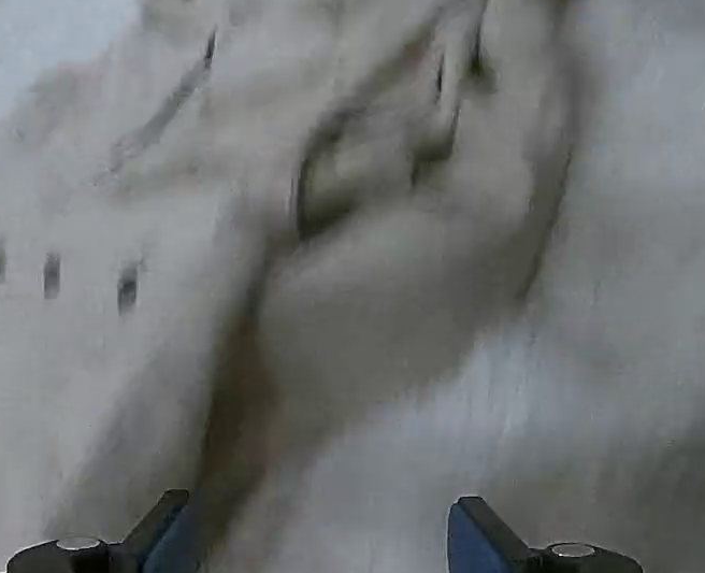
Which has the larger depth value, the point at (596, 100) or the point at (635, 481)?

The point at (596, 100)

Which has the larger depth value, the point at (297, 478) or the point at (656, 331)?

The point at (297, 478)

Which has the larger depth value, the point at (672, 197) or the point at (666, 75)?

The point at (666, 75)

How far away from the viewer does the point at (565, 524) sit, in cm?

15.7 cm

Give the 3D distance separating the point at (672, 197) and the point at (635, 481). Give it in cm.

7.1 cm

